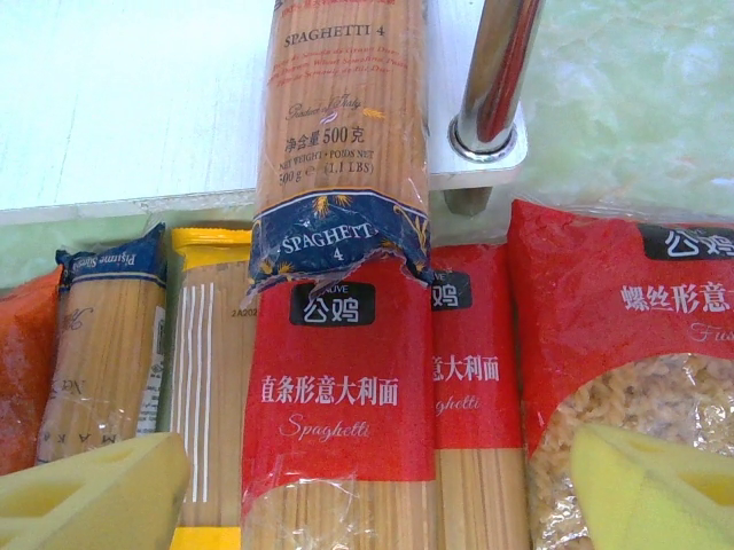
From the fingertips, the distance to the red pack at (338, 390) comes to 101 mm.
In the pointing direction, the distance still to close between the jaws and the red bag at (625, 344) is 96 mm.
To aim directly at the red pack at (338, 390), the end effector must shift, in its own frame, down.
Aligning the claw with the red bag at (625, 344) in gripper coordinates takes 111 mm to the right and 38 mm down.
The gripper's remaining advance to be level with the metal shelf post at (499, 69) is 105 mm.
